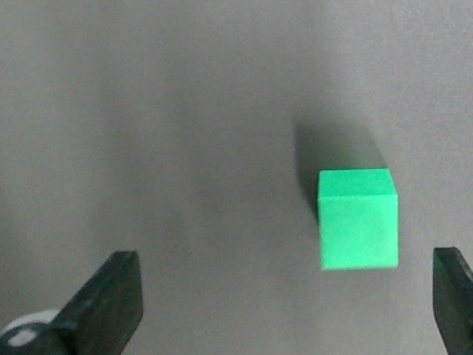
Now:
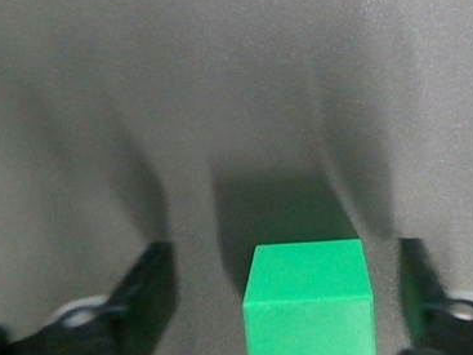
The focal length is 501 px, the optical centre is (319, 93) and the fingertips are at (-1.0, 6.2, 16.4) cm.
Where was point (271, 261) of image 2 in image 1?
[331, 177]
